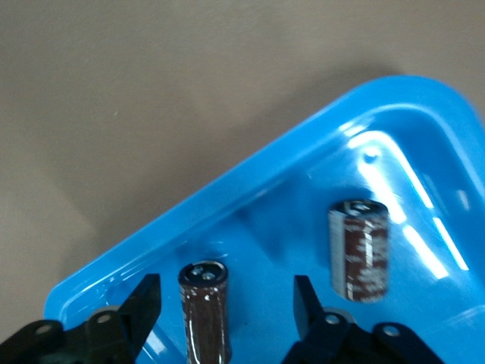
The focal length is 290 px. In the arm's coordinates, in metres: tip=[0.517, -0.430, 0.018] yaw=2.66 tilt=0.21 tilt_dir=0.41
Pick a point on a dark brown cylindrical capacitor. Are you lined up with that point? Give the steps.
Dark brown cylindrical capacitor: pixel (202, 280)
Spot straight below the gripper: (226, 296)
Offset right in the picture: about -0.013 m
Offset up in the picture: about 0.009 m
Picture right, in the arm's axes = (cos(yaw), sin(yaw)) = (cos(2.66), sin(2.66)) = (-0.886, 0.463)
Picture up, in the arm's axes = (-sin(yaw), cos(yaw)) = (-0.463, -0.886)
Move = offset right * picture right + offset up * picture up = -0.013 * (-0.886, 0.463) + 0.009 * (-0.463, -0.886) = (0.007, -0.014) m
New position = tip + move = (0.517, -0.430) + (0.007, -0.014) = (0.524, -0.444) m
Distance to move = sqrt(0.007^2 + (-0.014)^2) = 0.016 m
Lined up (within 0.02 m)? 0.016 < 0.02, so yes
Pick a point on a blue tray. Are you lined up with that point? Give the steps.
Blue tray: pixel (399, 143)
Spot straight below the gripper: (226, 296)
Offset right in the picture: about 0.088 m
Offset up in the picture: about 0.083 m
Picture right, in the arm's axes = (cos(yaw), sin(yaw)) = (cos(2.66), sin(2.66)) = (-0.886, 0.463)
Picture up, in the arm's axes = (-sin(yaw), cos(yaw)) = (-0.463, -0.886)
Move = offset right * picture right + offset up * picture up = 0.088 * (-0.886, 0.463) + 0.083 * (-0.463, -0.886) = (-0.116, -0.033) m
New position = tip + move = (0.517, -0.430) + (-0.116, -0.033) = (0.401, -0.463) m
Distance to move = sqrt((-0.116)^2 + (-0.033)^2) = 0.121 m
Lined up (within 0.02 m)? 0.121 >= 0.02, so no
